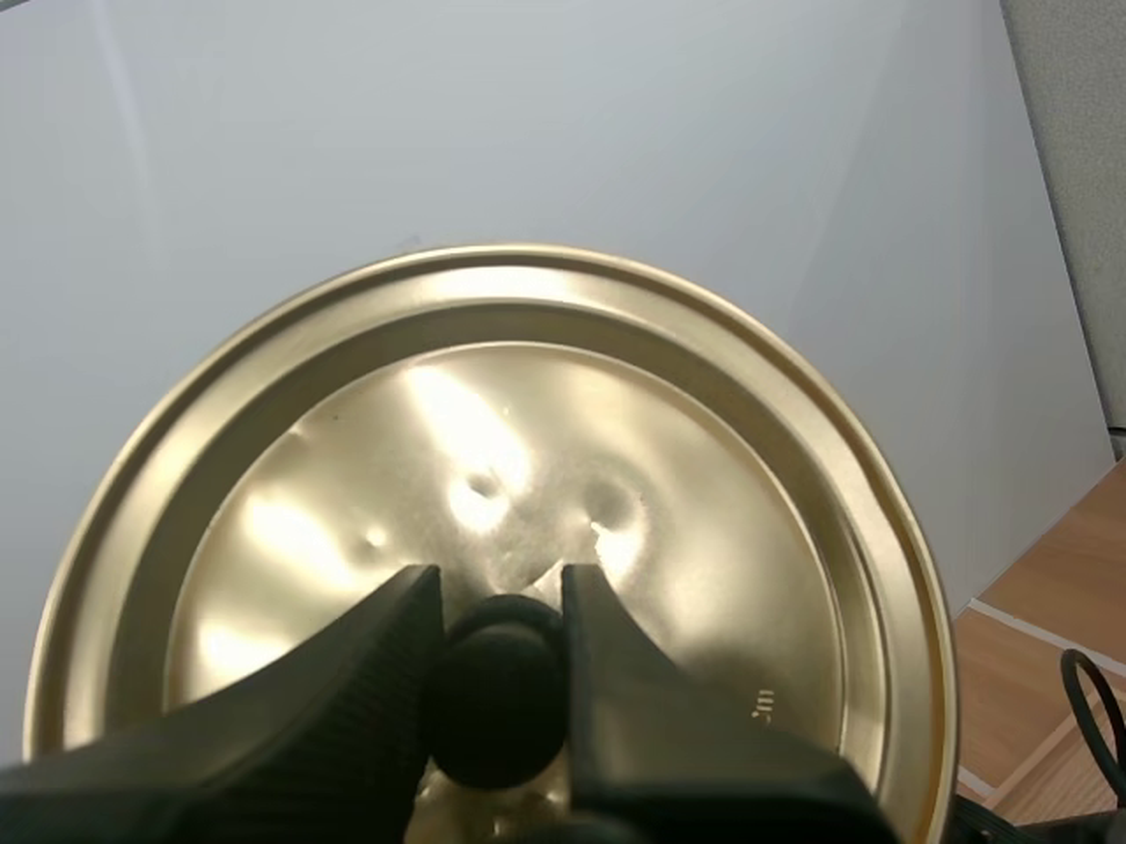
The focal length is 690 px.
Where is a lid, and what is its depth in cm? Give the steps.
Pixel: (502, 414)
Endpoints: (102, 483), (932, 563)
Size in the image = √((932 - 102)² + (563 - 483)²) = 834 px
True size ≈ 16.0 cm
Depth = focal length · true size / size in the image = 690 · 16.0 / 834 = 13.2 cm
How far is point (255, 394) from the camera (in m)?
0.136
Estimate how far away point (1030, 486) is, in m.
0.712
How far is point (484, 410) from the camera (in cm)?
14.2
